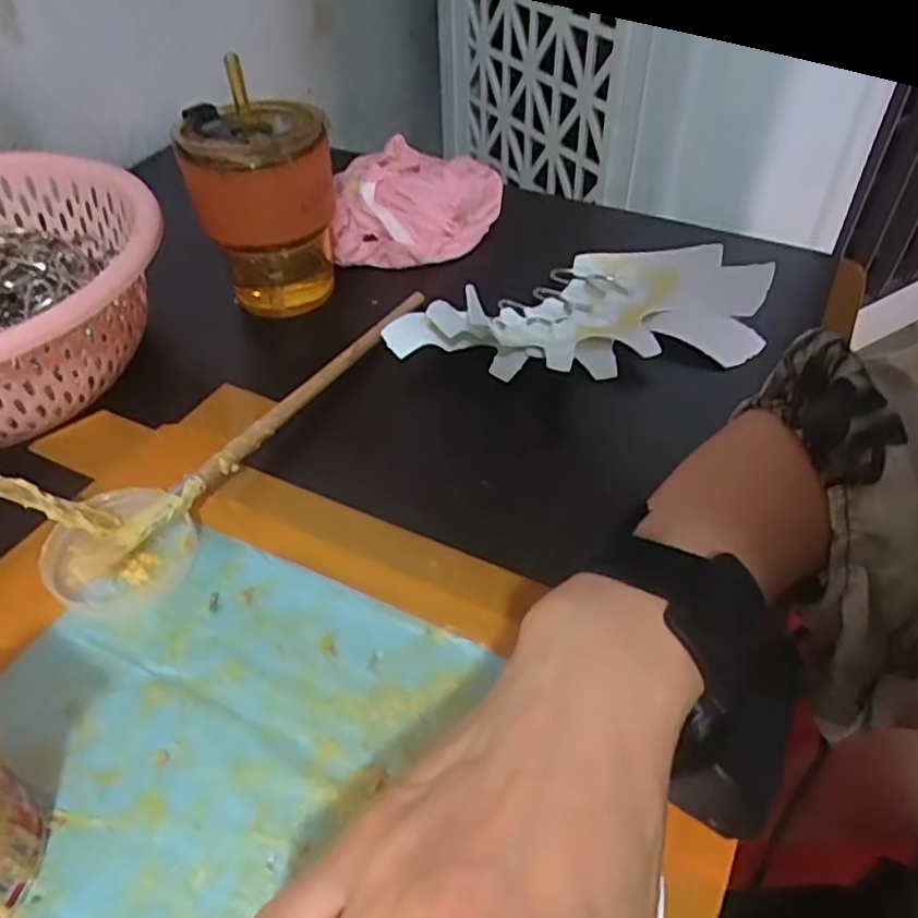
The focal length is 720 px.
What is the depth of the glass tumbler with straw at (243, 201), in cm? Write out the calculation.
Endpoints: (234, 53), (261, 315)
Real size ≈ 16.5 cm
Size in pixels = √((261 − 234)² + (315 − 53)²) = 263 px
Depth = focal length × real size ÷ size in pixels = 720 × 16.5 ÷ 263 = 45.2 cm
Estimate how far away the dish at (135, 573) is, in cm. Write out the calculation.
Endpoints: (40, 553), (196, 553)
Real size ≈ 7.2 cm
Size in pixels = 196 − 40 = 156 px
Depth = focal length × real size ÷ size in pixels = 720 × 7.2 ÷ 156 = 33.2 cm
